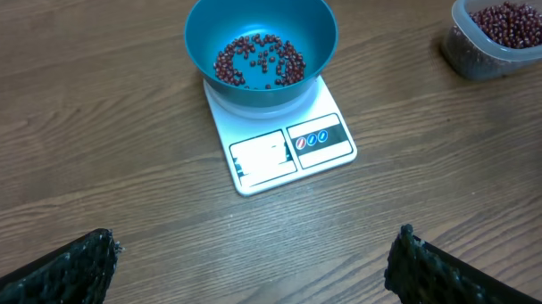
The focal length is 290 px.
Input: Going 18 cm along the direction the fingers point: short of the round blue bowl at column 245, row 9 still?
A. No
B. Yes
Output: B
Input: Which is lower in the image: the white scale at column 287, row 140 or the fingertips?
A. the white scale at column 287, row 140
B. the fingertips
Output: B
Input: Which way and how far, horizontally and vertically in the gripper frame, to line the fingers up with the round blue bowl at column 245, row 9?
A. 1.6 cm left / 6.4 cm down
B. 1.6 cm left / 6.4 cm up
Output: B
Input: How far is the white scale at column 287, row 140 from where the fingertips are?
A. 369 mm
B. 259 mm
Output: B
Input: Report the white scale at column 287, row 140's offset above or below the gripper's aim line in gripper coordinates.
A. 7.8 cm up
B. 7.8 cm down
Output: B
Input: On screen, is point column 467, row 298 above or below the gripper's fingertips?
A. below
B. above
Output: A
